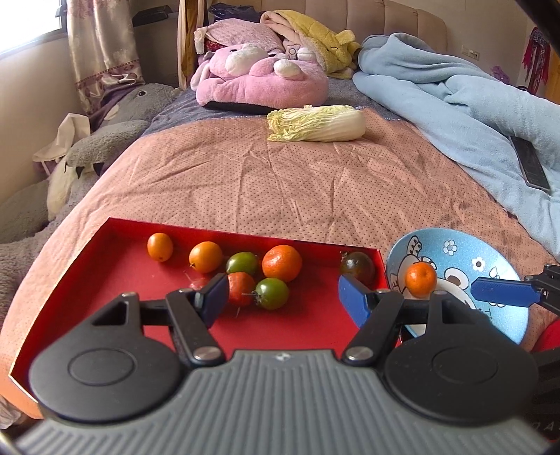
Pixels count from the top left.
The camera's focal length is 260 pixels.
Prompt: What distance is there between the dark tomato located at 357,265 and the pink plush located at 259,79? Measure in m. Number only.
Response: 0.526

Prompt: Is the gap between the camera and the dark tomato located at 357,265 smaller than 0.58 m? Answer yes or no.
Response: Yes.

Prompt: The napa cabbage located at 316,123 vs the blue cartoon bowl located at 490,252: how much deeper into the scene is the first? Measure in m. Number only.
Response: 0.229

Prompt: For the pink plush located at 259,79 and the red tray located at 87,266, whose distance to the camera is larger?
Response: pink plush

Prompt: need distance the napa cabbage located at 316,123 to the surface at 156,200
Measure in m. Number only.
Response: 0.338

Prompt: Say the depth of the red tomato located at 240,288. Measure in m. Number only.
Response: 0.230

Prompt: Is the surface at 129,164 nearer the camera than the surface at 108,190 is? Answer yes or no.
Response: No.

